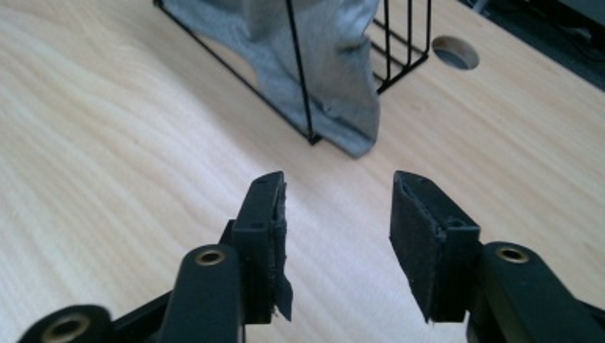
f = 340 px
Operator: What's the distance from my viewpoint to the cloth at (334, 58), in cm? Answer in JSON.
Robot: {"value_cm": 21.2}
Operator: What's the distance from my viewpoint to the rack at (303, 82), in cm? Answer in JSON.
Robot: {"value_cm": 23.4}
Operator: What's the distance from my viewpoint to the surface at (500, 304), in cm? Answer in JSON.
Robot: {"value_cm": 5.8}
